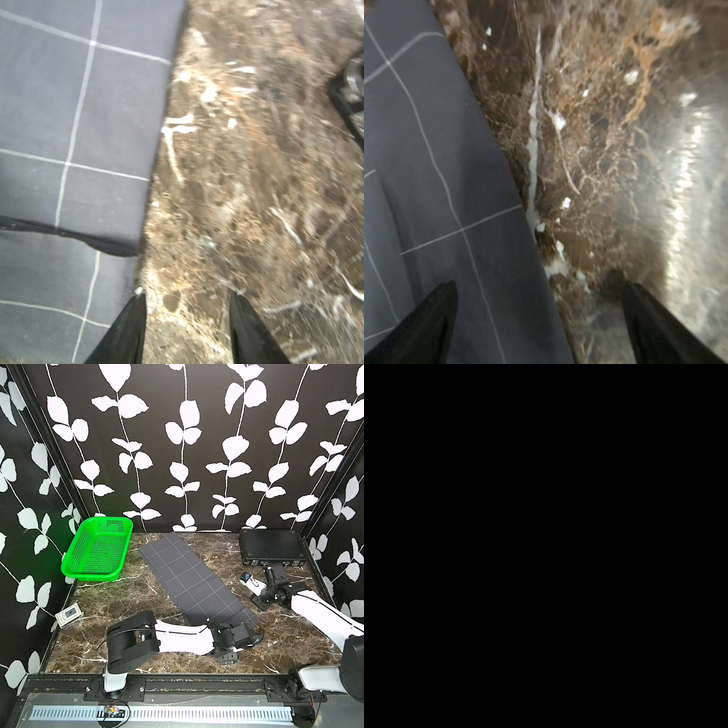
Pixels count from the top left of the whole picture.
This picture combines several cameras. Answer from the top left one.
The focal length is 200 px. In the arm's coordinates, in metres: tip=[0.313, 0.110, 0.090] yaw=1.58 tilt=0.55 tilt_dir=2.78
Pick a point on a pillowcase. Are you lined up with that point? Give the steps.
Pillowcase: at (7, 126)
Spot straight below the gripper: (166, 254)
Offset right in the image ≈ -0.115 m
Offset up in the image ≈ 0.092 m
Image right, in the arm's axes = (cos(yaw), sin(yaw)) = (cos(1.58), sin(1.58)) = (-0.009, 1.000)
Image up, in the arm's axes = (-sin(yaw), cos(yaw)) = (-1.000, -0.009)
Move = offset right × image right + offset up × image up = -0.115 × (-0.009, 1.000) + 0.092 × (-1.000, -0.009) = (-0.091, -0.116) m
Target = tip + move = (0.313, 0.110) + (-0.091, -0.116) = (0.222, -0.006) m
Length of the move = √((-0.091)² + (-0.116)²) = 0.147 m
Lined up (within 0.02 m)? 0.147 ≥ 0.02, so no
